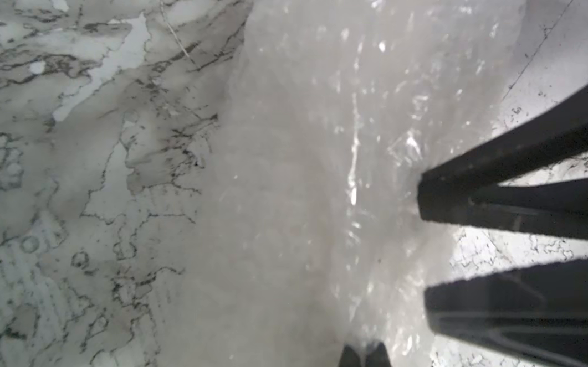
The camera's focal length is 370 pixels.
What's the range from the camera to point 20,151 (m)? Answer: Roughly 0.141 meters from the viewpoint.
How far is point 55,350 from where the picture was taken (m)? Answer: Approximately 0.144 meters.
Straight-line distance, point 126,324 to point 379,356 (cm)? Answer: Estimated: 9.9 centimeters.
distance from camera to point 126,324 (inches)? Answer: Depth: 5.8 inches.
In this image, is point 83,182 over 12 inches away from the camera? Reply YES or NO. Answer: NO
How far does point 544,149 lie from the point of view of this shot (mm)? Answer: I'd say 80 millimeters.
